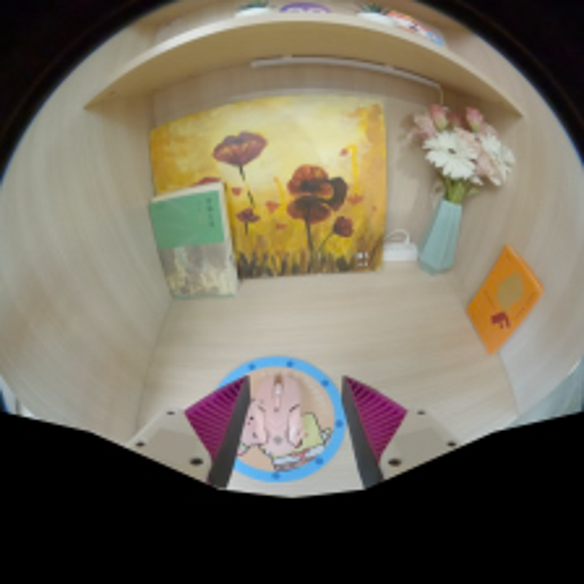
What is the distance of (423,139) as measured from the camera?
0.353m

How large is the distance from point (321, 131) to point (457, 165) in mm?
262

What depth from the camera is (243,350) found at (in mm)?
402

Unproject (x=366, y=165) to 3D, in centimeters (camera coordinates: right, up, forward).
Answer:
(14.5, 24.8, 38.4)

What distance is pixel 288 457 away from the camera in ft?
0.858

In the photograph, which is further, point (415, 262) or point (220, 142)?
point (415, 262)

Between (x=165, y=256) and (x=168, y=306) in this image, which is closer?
(x=165, y=256)

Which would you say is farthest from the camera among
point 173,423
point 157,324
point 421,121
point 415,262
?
point 415,262

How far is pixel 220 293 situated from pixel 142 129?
0.431m

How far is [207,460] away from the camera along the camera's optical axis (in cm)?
6.3

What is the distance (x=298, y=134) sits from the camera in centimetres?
35.5

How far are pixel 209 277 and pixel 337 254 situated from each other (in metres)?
0.286

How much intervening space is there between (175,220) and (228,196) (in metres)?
0.118

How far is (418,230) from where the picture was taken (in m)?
0.556

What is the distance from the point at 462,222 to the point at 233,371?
0.624 meters

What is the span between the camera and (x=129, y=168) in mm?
298

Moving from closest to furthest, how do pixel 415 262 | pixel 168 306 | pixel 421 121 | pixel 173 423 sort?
1. pixel 173 423
2. pixel 421 121
3. pixel 168 306
4. pixel 415 262

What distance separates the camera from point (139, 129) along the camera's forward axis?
28.9cm

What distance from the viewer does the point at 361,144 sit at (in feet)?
1.182

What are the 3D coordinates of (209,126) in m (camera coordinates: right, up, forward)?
(-0.164, 0.327, 0.340)

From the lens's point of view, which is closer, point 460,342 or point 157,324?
point 460,342

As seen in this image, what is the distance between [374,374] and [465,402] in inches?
7.66

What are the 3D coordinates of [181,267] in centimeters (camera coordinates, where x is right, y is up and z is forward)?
(-24.7, 5.3, 46.4)
